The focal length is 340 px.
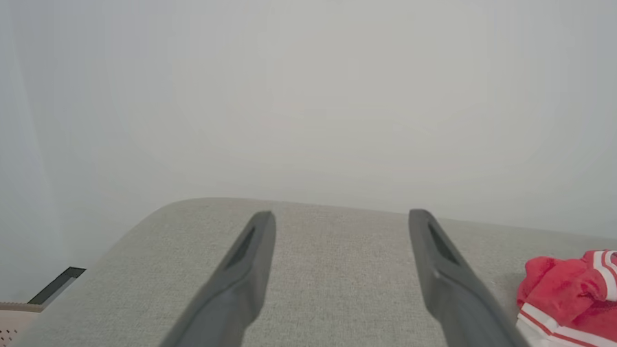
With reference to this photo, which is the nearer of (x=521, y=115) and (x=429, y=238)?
(x=429, y=238)

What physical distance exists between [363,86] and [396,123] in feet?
0.301

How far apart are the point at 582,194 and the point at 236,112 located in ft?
2.384

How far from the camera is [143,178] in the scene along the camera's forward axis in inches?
28.72

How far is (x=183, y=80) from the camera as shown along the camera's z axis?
2.057ft

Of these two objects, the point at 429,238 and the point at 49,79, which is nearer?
the point at 429,238

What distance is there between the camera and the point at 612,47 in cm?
52.7

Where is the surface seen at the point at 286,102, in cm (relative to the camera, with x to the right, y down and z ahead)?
(-4.0, -13.0, 61.5)

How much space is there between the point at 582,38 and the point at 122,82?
2.738ft

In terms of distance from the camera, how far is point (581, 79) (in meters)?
0.553

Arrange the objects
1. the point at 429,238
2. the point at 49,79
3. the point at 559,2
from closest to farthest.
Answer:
the point at 429,238 → the point at 559,2 → the point at 49,79

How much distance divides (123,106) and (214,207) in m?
0.308

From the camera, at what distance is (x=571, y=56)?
1.770 ft

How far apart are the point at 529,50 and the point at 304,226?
49.4 cm

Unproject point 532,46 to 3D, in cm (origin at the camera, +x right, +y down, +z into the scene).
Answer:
(39.1, -22.3, 53.8)

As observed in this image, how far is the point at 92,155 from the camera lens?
724 mm

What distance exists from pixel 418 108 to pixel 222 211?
1.243 ft

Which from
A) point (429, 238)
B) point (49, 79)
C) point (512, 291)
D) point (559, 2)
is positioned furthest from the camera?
point (49, 79)

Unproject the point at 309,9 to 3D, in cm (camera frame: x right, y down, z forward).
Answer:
(0.1, -27.1, 54.8)

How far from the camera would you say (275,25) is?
56.5cm

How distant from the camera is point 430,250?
0.081 meters

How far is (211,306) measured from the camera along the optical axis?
0.238ft

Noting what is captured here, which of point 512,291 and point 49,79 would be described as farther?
point 49,79
